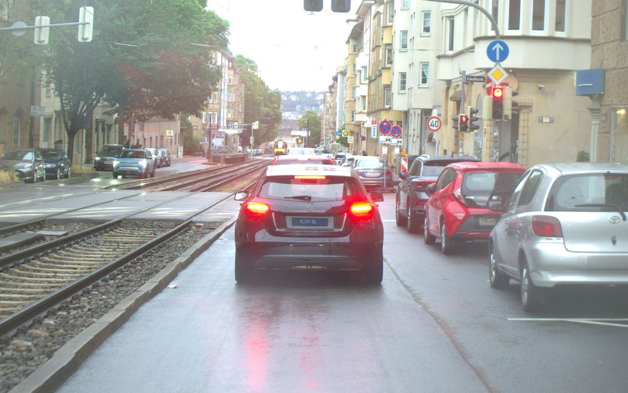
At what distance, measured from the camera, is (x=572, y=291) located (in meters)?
12.4

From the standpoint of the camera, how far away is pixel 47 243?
835 inches

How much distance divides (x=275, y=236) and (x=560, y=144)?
31.9 meters

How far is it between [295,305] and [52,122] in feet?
222

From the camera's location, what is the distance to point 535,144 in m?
45.0

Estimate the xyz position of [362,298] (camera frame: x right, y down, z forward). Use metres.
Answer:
(0.54, 1.14, 14.33)

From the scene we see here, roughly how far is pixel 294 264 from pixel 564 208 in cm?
346

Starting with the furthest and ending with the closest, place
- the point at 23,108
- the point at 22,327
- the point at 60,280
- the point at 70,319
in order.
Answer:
the point at 23,108
the point at 60,280
the point at 70,319
the point at 22,327

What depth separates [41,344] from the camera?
10.2 metres

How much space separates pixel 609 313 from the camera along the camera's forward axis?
12.5 m

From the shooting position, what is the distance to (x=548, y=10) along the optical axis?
49.5 m

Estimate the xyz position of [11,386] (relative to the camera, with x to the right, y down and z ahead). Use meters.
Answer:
(-1.90, 1.19, 8.05)

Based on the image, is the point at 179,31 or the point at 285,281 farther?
the point at 179,31

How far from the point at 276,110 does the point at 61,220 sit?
13.3m

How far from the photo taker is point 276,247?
14.6 m

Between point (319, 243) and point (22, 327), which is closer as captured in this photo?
point (22, 327)

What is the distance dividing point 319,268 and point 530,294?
3110mm

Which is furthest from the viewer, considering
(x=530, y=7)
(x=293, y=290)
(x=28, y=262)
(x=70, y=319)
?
(x=530, y=7)

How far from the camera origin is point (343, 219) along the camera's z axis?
573 inches

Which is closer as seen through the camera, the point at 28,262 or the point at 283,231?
the point at 283,231

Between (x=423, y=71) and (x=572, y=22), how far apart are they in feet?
68.2

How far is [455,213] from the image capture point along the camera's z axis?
2000 cm

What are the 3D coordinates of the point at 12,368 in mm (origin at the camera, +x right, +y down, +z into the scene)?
(-2074, 1171, 8801)
